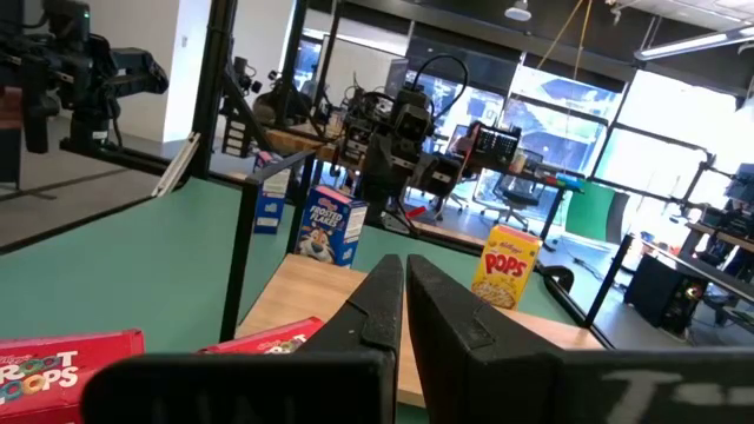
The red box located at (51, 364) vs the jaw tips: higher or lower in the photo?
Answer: The red box located at (51, 364) is lower in the photo.
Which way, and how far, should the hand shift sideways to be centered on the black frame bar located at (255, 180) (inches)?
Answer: Looks like 3.7 inches to the left.
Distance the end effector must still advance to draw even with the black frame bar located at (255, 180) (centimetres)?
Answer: Roughly 15.7 centimetres ahead of the tips.
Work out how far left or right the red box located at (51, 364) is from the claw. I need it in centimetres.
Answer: 14.6 centimetres to the left to line up with the red box located at (51, 364).
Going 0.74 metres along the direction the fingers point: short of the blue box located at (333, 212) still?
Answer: No
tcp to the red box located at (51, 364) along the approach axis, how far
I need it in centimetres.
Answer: Something like 3.0 centimetres.
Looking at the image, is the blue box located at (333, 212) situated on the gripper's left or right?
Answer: The blue box located at (333, 212)? left.
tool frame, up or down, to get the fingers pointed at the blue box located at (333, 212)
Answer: For pointing at the blue box located at (333, 212), the required vertical shift in the gripper's frame is down.
